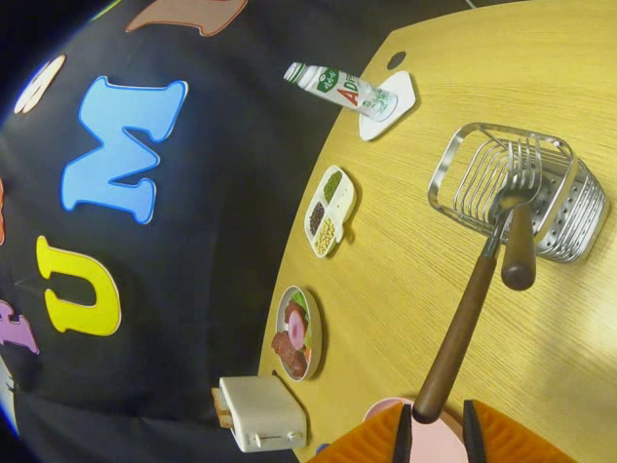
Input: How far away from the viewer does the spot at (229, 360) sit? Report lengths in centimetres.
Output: approximately 91 cm
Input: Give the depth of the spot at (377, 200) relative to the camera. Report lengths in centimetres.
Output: approximately 47 cm
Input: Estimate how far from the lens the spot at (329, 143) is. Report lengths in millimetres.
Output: approximately 756 mm
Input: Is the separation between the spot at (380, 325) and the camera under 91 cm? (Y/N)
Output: Y
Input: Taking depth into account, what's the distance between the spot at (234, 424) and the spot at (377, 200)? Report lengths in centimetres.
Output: approximately 53 cm
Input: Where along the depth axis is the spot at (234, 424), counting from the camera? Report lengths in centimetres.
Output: approximately 50 cm
